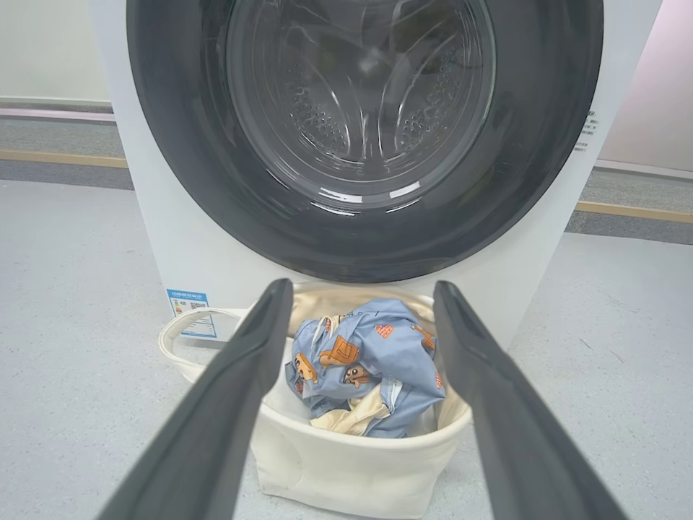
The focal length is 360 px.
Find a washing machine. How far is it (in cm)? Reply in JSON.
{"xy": [364, 136], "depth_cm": 47.2}
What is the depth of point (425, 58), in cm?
40.6
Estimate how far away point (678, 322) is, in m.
0.904
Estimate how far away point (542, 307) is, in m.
0.900
